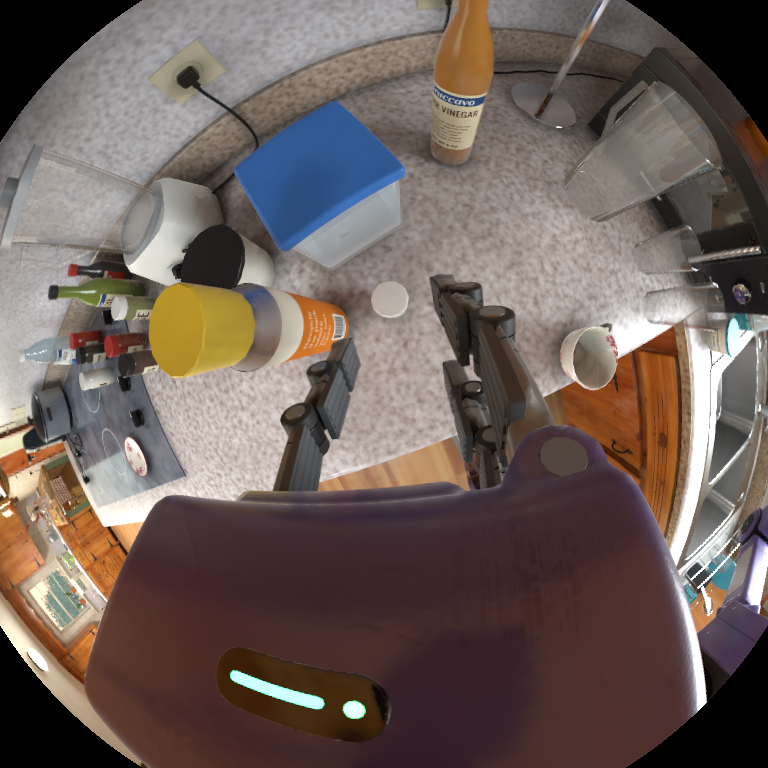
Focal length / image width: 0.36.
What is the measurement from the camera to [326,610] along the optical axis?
21 millimetres

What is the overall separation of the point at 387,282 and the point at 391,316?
0.126 ft

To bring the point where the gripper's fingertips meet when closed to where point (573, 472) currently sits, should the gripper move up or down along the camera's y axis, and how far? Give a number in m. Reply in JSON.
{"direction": "down", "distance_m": 0.025}

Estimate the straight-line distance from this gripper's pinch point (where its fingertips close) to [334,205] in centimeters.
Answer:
16.1

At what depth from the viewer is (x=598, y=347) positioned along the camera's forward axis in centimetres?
31.0

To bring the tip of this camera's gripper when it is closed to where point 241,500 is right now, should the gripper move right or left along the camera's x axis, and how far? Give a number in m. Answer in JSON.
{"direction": "left", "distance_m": 0.034}

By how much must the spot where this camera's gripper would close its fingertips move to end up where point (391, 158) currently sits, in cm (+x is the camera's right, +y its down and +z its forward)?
(0.0, -18.8, 3.9)

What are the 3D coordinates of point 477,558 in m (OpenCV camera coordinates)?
(0.010, 0.018, 0.023)

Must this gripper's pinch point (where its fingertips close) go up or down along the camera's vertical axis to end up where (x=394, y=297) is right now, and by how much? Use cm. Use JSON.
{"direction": "up", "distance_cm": 8.2}

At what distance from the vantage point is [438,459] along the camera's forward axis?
1.361 metres

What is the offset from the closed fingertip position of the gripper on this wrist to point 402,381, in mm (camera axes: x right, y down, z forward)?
(19, 9, 232)

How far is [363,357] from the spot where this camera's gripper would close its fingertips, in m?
0.236

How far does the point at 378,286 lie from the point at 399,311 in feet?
0.120

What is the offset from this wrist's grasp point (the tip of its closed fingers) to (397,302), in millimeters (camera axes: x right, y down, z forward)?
(8, -76, 143)

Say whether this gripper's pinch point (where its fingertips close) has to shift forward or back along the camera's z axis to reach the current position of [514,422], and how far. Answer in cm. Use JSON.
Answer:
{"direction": "back", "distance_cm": 9.8}

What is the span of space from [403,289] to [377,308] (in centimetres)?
3.5

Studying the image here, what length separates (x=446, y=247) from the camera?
0.335m

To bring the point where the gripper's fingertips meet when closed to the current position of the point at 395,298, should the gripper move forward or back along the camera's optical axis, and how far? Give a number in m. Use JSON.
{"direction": "forward", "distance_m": 0.142}

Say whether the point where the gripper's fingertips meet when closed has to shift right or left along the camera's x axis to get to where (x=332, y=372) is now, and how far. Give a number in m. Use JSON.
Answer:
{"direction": "left", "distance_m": 0.032}

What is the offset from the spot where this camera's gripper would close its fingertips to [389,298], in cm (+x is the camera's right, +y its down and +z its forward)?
(-0.1, -8.1, 14.3)
